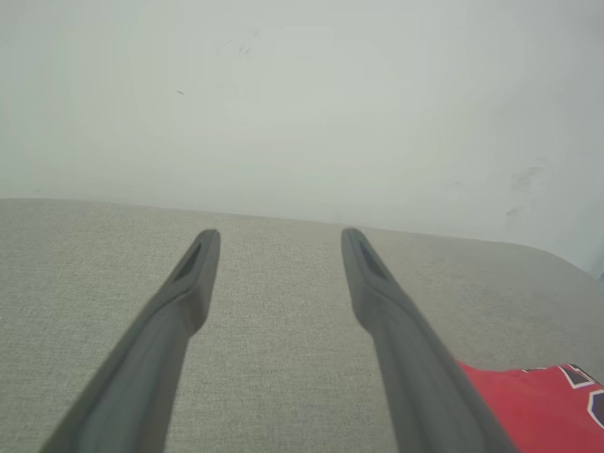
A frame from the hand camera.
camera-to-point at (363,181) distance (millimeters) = 695
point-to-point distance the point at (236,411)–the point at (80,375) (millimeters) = 113
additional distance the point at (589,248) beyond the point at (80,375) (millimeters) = 742
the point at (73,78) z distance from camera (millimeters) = 502
